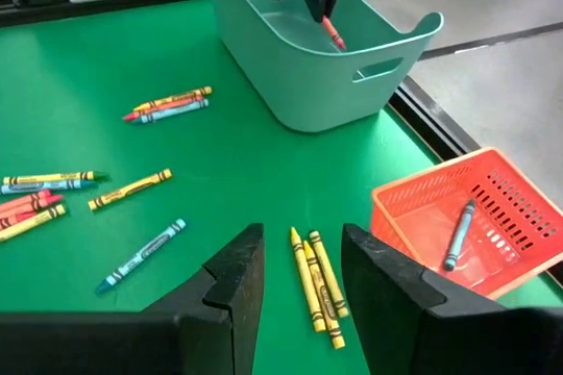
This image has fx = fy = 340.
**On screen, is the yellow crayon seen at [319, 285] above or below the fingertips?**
In the photo, the yellow crayon seen at [319, 285] is below the fingertips.

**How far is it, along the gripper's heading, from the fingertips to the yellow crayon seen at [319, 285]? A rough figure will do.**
Something like 14 cm.

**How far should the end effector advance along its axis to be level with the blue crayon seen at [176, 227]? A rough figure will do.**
Approximately 17 cm.

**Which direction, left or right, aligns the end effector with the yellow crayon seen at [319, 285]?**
Right, no doubt.

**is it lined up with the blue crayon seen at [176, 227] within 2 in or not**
No

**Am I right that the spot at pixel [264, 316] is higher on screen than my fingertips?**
No.

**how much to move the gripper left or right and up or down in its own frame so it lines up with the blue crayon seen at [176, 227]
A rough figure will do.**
You'd move 10 cm to the left and 9 cm down.

